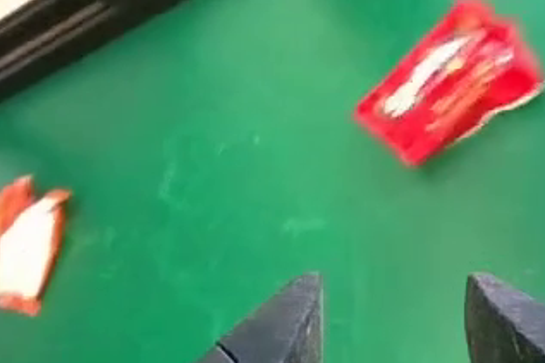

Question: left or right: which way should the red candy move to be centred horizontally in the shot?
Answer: Left

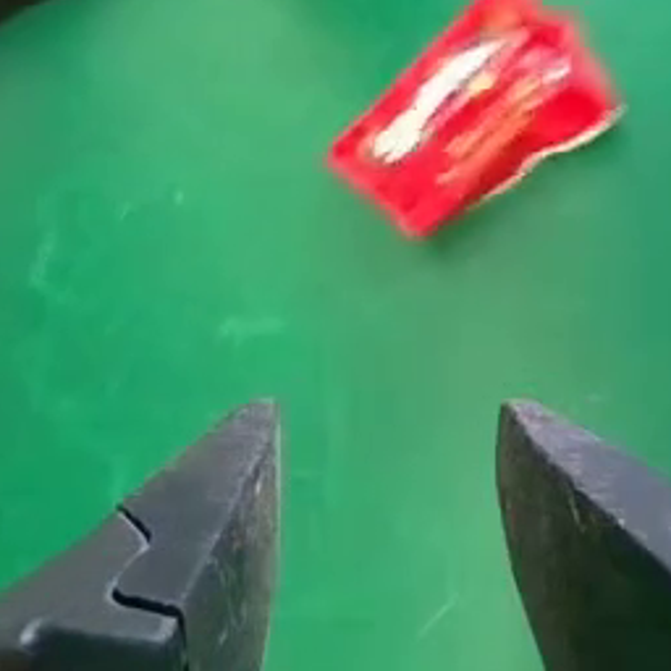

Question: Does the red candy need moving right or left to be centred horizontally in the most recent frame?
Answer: Left

